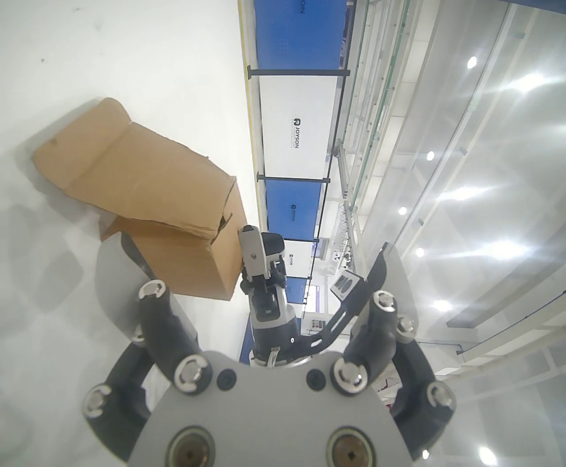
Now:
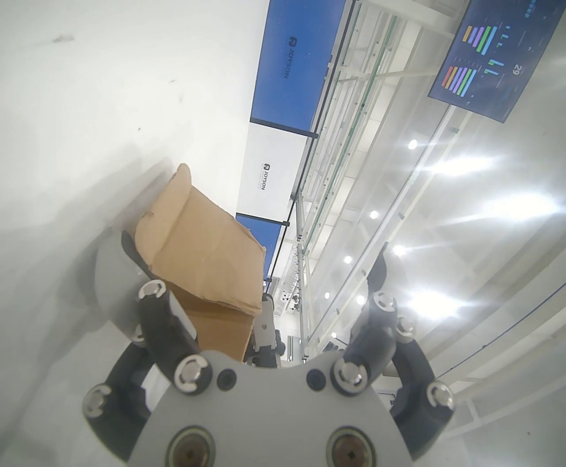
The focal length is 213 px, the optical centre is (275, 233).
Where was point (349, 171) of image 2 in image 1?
[396, 109]
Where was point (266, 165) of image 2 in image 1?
[296, 120]
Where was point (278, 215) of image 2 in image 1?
[317, 173]
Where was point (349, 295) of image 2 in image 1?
[405, 247]
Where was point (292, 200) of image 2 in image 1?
[330, 154]
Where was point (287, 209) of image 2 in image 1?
[326, 164]
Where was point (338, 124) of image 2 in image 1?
[376, 56]
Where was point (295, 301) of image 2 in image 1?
[347, 259]
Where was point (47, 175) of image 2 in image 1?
out of view
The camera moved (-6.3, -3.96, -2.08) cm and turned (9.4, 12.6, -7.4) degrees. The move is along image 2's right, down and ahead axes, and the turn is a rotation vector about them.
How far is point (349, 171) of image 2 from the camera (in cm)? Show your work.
Same point in image 1: (396, 109)
Lens distortion: small
With the camera's turn undone = (396, 109) rotated by (-9.4, -12.6, 7.4) degrees = (345, 172)
Disparity in x = 345 - 349 = -4 px, too small to triangulate
Depth ~ 609.4 cm
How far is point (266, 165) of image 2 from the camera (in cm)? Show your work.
Same point in image 1: (296, 120)
Lens distortion: small
With the camera's turn undone = (296, 120) rotated by (-9.4, -12.6, 7.4) degrees = (260, 162)
Disparity in x = 260 - 266 = -6 px, too small to triangulate
Depth ~ 304.3 cm
